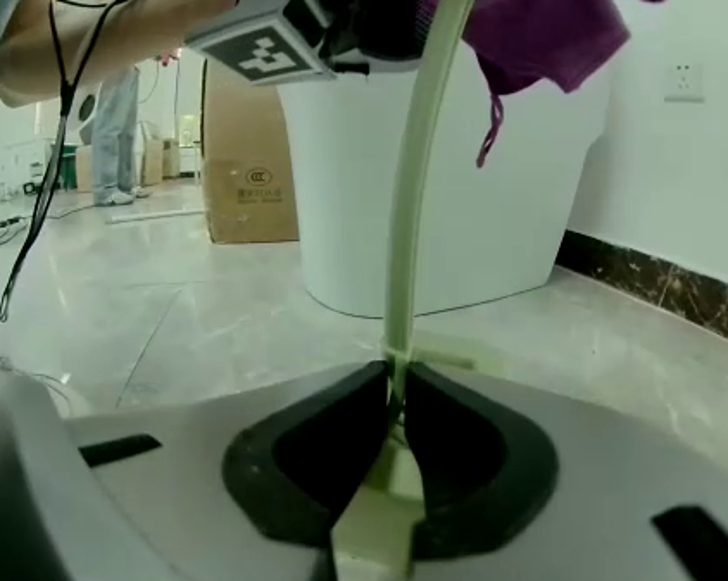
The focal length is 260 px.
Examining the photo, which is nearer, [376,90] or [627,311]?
[376,90]

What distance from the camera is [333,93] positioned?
0.711 ft

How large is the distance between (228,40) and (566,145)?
1.501 ft

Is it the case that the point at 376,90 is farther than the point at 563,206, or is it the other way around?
the point at 563,206

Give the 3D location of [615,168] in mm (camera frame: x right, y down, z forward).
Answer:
(535, -237, 362)

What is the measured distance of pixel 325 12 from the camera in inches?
3.13

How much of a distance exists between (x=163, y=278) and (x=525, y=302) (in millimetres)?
676

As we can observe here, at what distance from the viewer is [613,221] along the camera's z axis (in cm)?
40.3

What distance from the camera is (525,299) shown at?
423 mm

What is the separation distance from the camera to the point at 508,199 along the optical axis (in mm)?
320

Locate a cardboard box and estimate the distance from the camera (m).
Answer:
(244, 192), 0.626 m

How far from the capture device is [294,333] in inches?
13.19

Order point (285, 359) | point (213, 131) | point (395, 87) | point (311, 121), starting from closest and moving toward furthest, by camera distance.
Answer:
point (395, 87) → point (311, 121) → point (285, 359) → point (213, 131)

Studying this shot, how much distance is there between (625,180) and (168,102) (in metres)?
6.024

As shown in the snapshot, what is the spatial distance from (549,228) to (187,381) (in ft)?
1.834

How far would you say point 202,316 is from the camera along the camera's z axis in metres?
0.350

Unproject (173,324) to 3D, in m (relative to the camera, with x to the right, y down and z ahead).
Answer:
(-0.260, 0.056, 0.324)

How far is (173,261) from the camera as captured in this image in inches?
21.18
